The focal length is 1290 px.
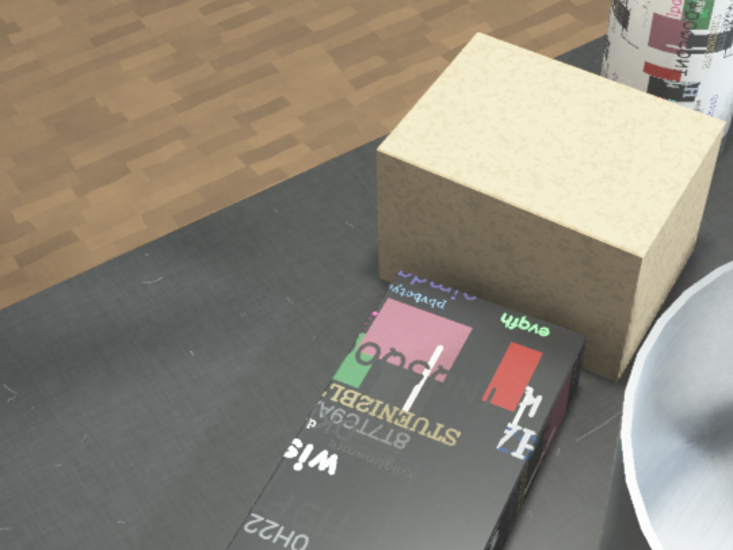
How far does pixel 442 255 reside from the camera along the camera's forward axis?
1.900ft

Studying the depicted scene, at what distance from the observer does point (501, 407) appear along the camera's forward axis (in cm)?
52.3

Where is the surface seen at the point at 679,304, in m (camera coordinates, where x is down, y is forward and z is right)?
(0.010, 0.456, 0.111)

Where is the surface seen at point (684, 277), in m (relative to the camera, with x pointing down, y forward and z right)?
(0.001, 0.615, 0.153)

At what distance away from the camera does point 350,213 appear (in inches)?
25.48

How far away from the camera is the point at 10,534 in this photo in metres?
0.533

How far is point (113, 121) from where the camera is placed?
1.730 metres

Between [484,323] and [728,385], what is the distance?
0.344ft

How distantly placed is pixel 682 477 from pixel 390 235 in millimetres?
168

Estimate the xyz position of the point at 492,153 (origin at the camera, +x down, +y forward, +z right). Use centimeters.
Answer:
(-5.2, 55.0, 5.4)

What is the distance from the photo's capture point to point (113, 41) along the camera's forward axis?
6.035 feet

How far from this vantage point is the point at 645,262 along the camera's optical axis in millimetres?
520

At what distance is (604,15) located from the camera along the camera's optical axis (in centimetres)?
186.0

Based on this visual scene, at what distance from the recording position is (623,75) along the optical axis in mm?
626

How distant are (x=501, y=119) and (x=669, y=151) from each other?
7.4cm

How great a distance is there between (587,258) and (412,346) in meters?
0.082
